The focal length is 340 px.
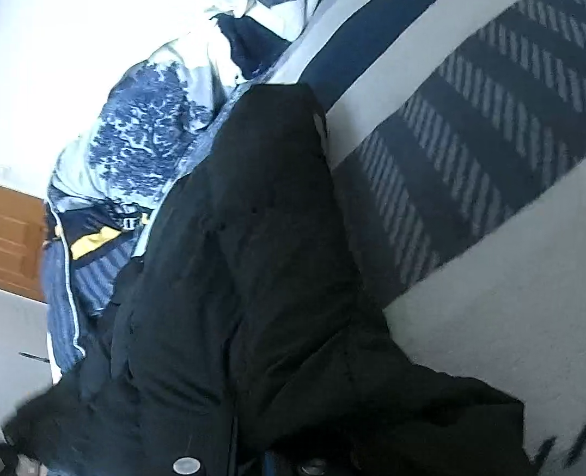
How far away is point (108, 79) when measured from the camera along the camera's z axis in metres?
1.363

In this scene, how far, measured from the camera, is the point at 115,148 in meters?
0.577

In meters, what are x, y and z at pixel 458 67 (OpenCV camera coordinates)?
(0.089, -0.094, 0.145)

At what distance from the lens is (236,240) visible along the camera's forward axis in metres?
0.149

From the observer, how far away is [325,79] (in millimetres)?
258

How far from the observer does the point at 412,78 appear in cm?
17.2

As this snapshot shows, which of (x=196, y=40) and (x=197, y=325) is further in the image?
(x=196, y=40)

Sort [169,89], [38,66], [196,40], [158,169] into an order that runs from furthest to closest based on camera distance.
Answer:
[38,66]
[158,169]
[169,89]
[196,40]

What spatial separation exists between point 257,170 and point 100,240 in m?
0.728

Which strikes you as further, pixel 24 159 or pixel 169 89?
pixel 24 159

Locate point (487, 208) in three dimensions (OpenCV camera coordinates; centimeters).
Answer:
(7.3, -1.5, 11.1)

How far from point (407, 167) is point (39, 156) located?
2030 mm

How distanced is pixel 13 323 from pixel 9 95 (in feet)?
5.565

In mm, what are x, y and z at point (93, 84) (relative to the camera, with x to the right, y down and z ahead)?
(-943, -847, 1353)

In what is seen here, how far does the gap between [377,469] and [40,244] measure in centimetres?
247.4

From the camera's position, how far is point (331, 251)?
13.3cm

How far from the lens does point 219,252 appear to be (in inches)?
6.05

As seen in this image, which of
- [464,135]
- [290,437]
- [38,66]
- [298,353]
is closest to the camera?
[290,437]

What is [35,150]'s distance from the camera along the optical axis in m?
1.440

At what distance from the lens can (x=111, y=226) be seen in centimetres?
74.0

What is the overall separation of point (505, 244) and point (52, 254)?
3.306 feet

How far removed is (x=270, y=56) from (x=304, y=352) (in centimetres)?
40.9

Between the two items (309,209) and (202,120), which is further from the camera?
(202,120)
